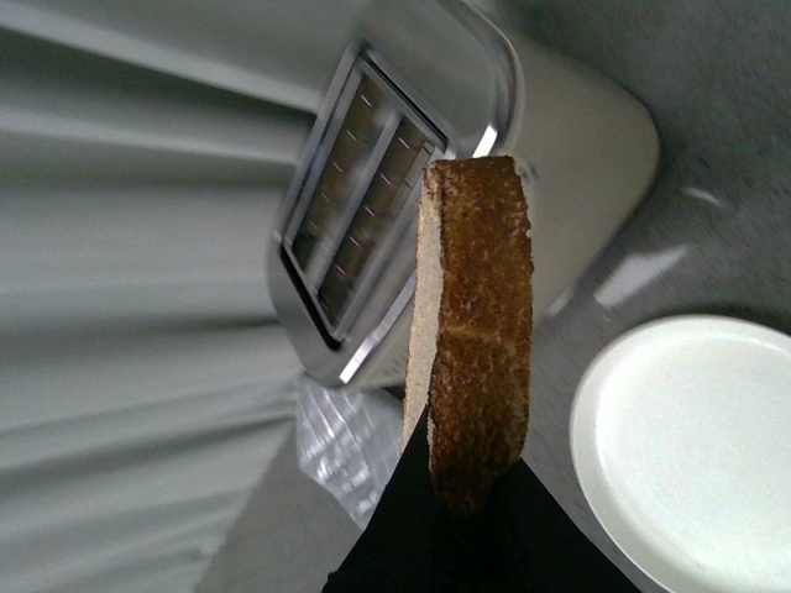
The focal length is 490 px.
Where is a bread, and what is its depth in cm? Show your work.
Position in the image: (467, 367)
Edge pixels: (461, 517), (478, 160)
Span in the image = √((478 − 461)² + (517 − 160)²) = 357 px
True span ≈ 5.8 cm
Depth = focal length × true span ÷ span in the image = 490 × 5.8 ÷ 357 = 8.0 cm
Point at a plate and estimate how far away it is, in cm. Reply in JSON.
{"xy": [682, 407], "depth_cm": 32.9}
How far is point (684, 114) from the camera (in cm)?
32.6
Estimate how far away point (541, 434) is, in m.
0.420
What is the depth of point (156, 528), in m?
0.771
